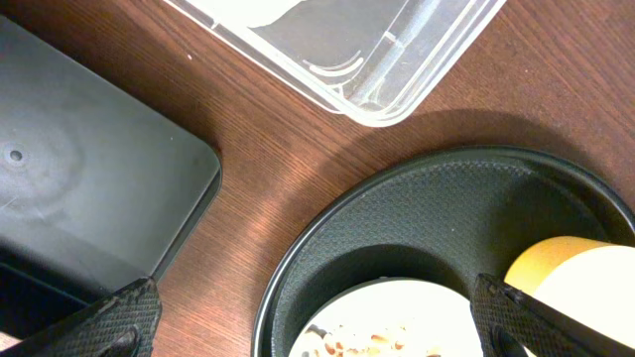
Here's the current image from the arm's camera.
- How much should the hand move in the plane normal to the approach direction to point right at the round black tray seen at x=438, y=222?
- 10.2 cm right, then 8.1 cm down
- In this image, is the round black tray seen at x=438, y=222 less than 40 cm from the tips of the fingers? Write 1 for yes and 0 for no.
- 1
